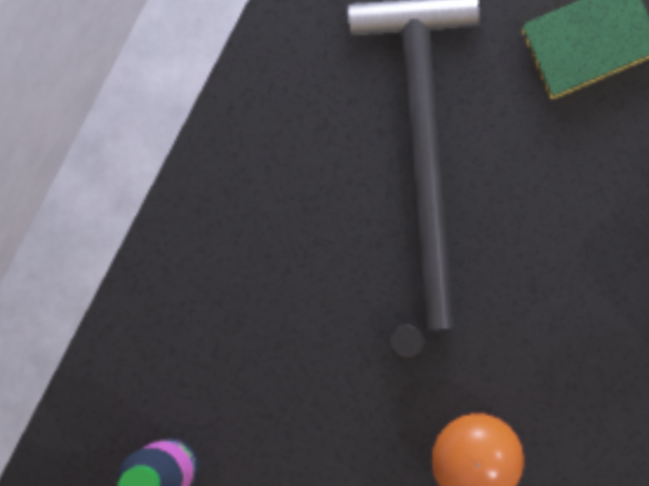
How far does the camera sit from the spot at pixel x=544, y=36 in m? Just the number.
1.23
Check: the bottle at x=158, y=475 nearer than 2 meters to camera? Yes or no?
Yes
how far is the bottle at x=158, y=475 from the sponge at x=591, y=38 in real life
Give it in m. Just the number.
0.51
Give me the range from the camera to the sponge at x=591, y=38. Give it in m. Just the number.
1.23
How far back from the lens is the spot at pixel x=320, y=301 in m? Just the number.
1.27
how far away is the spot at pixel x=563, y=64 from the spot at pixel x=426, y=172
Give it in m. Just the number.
0.15
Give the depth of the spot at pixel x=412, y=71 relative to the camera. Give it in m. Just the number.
1.25
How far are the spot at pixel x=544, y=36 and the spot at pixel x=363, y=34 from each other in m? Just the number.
0.16
